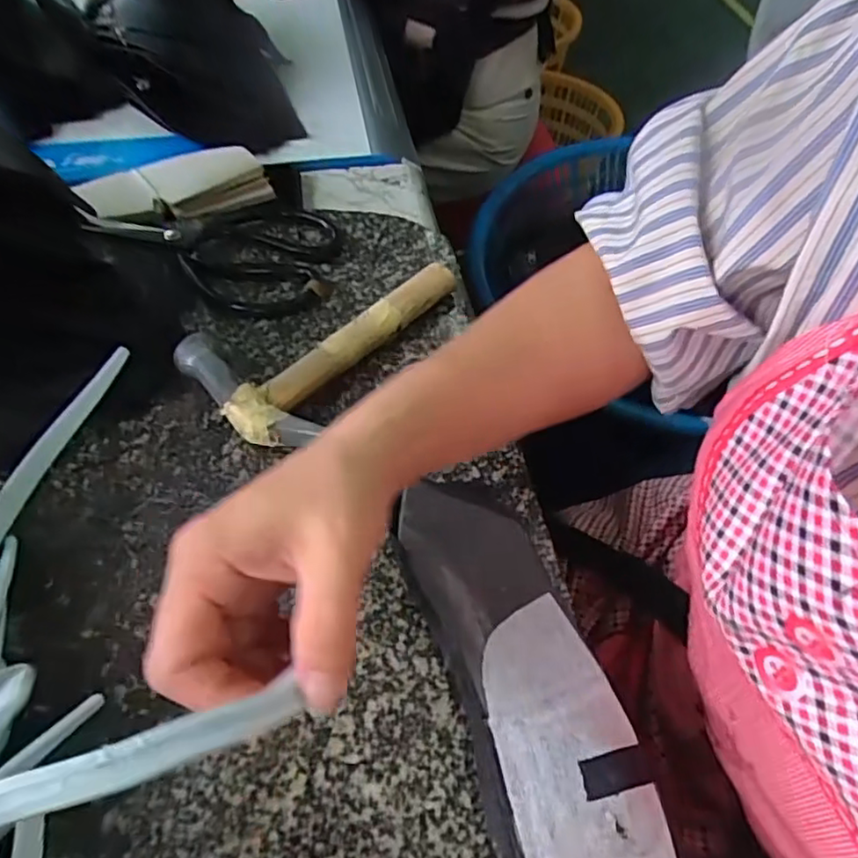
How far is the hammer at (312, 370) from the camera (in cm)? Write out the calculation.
Opposite edges: (174, 364), (456, 280)
Physical span parallel to the image plane ≈ 19.0 cm
Apparent span = √((456 - 174)² + (364 - 280)²) = 294 px
Focal length ≈ 630 px
Distance from the camera = focal length × physical span / apparent span = 630 × 19.0 / 294 = 40.7 cm
